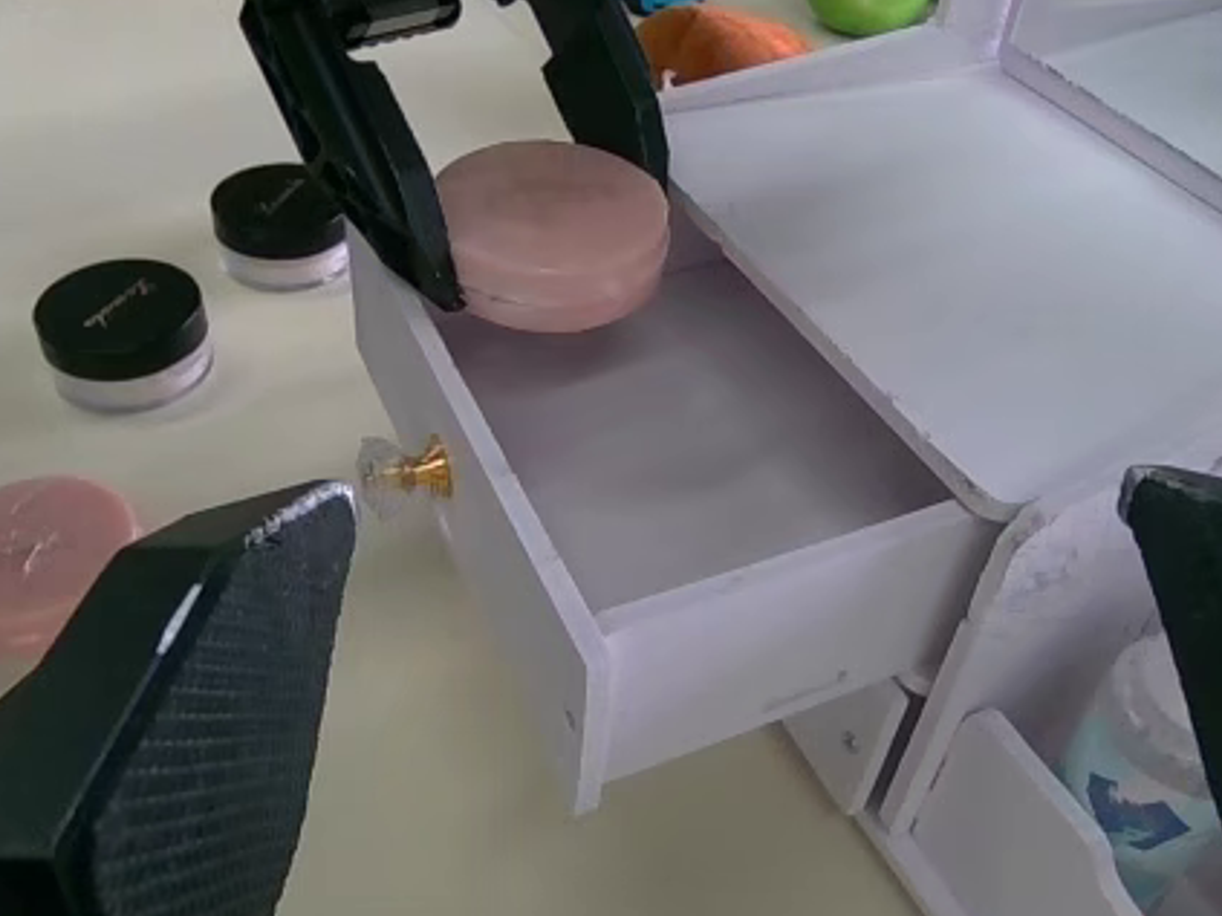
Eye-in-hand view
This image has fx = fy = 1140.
How broad is the compact at (122,325) in m? Format: JSON
=> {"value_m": 0.050}
